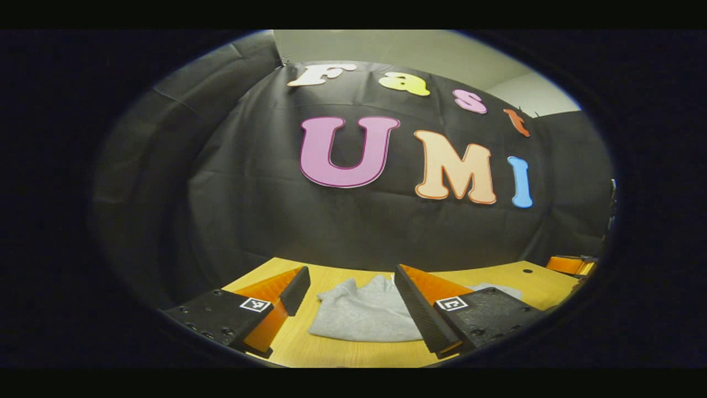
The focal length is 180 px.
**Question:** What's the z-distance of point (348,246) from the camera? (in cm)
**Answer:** 52.4 centimetres

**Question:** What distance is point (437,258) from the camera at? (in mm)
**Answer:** 535 millimetres

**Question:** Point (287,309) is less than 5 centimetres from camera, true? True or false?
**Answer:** false

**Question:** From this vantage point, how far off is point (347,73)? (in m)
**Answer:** 0.509 metres

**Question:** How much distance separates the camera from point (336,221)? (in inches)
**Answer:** 20.5 inches

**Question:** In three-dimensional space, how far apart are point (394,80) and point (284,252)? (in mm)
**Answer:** 818 millimetres

